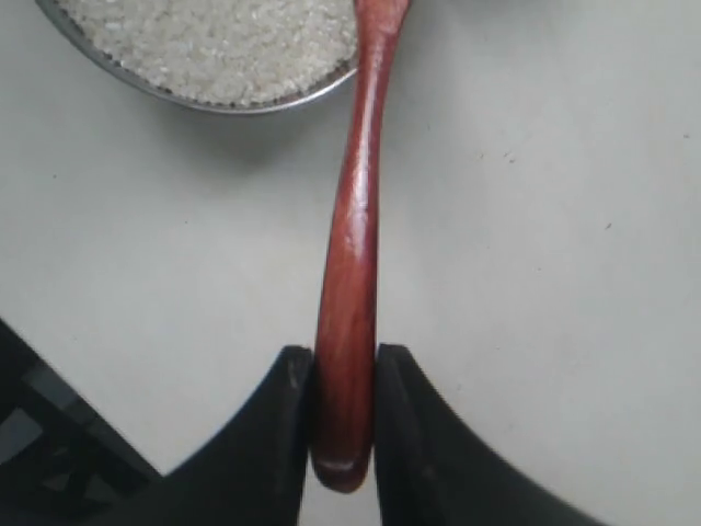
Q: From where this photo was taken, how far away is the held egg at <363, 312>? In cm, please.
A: I'd need a view that shows the held egg, and this one doesn't.
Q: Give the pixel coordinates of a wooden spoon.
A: <353, 220>
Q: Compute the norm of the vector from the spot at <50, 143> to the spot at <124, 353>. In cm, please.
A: 10.3 cm
